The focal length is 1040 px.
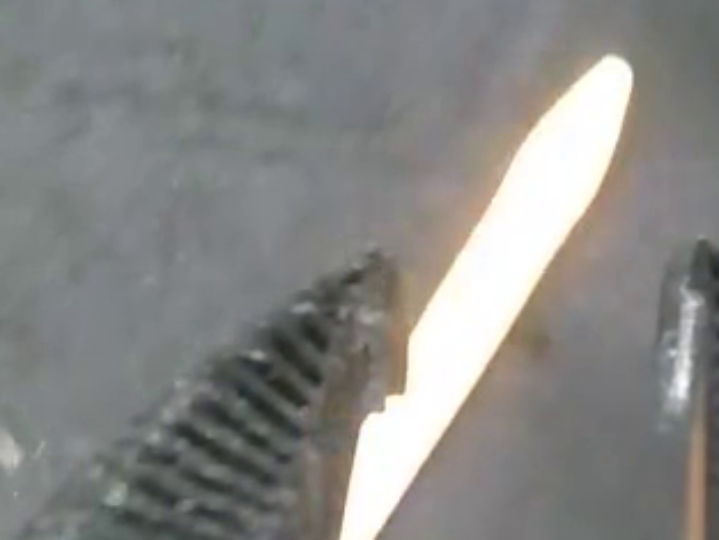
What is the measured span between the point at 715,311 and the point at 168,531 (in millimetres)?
59

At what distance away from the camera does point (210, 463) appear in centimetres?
10.1

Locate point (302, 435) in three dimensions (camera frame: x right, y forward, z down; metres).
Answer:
(-0.005, 0.104, 0.016)

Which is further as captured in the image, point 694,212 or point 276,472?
point 694,212

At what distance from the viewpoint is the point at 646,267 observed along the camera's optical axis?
15.2 centimetres

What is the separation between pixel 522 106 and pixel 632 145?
1.6cm

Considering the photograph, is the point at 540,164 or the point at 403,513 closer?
the point at 540,164

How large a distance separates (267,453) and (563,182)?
0.065 m

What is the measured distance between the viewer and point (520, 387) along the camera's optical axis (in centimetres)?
16.8

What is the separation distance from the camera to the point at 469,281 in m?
0.158

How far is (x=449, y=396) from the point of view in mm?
171

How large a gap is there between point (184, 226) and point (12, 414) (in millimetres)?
51

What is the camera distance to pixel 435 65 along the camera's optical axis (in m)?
0.139

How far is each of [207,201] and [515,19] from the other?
0.054m

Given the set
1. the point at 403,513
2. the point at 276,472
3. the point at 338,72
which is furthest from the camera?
the point at 403,513

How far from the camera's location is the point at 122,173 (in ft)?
0.517

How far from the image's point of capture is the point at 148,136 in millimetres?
153

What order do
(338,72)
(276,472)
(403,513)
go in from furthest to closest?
(403,513)
(338,72)
(276,472)

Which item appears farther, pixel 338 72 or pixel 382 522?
pixel 382 522

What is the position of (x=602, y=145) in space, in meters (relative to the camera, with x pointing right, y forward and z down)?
(0.034, 0.142, -0.017)

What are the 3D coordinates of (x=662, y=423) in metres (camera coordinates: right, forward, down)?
(0.049, 0.167, 0.025)

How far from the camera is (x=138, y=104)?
0.151 m

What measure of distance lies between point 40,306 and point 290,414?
81 millimetres
